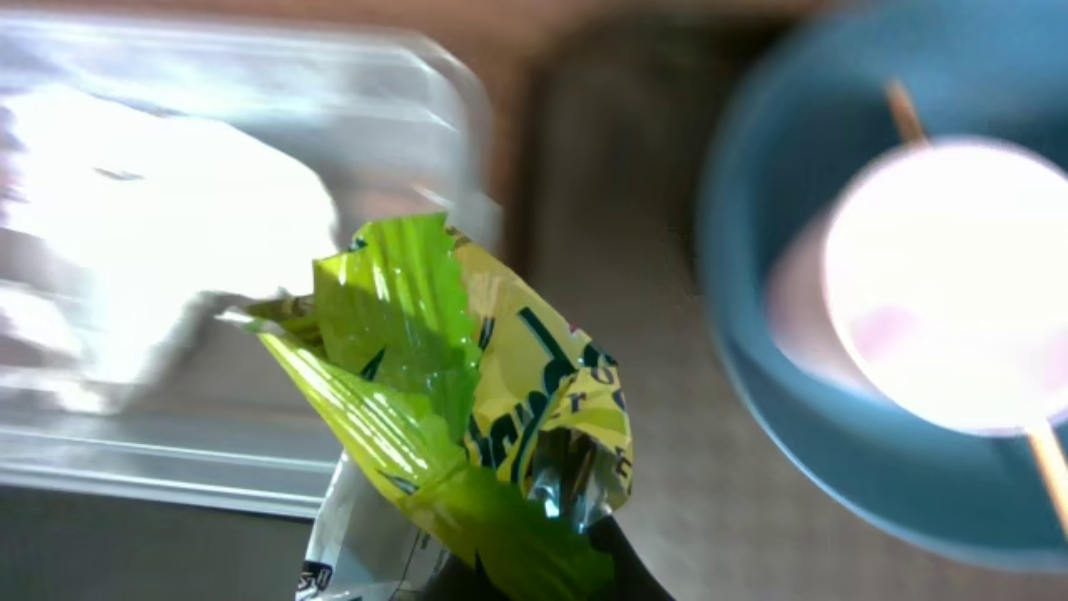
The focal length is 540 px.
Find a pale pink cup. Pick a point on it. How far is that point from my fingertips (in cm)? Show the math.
Where the fingertips would meet: at (532, 493), depth ≈ 9.5 cm
Pale pink cup: at (918, 284), depth ≈ 14.5 cm
Ahead = object depth − fingertip depth = 14.5 − 9.5 = 5.0 cm
Right of the fingertips ≈ 10.4 cm
Down from the fingertips ≈ -3.8 cm
Straight-line distance = √(ahead² + right² + down²) = √(5.0² + 10.4² + (-3.8)²) = 12.1 cm
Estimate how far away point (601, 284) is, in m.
0.236
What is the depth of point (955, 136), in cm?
22.8
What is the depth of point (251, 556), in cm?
23.2
